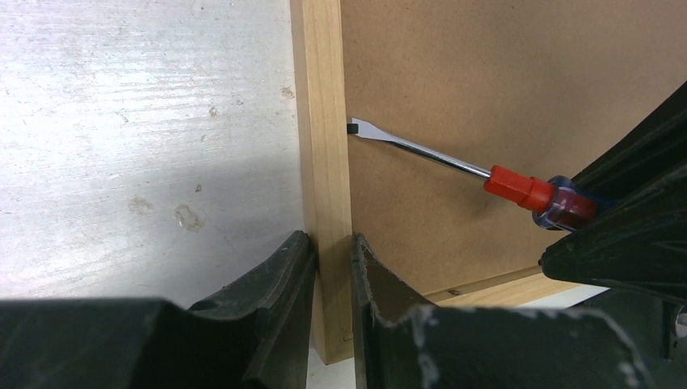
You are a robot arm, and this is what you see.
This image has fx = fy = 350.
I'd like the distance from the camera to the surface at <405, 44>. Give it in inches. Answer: 6.2
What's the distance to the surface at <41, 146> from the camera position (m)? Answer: 0.111
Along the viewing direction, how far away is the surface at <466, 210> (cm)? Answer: 18.2
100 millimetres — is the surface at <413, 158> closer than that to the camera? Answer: no
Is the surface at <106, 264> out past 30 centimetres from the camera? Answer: no
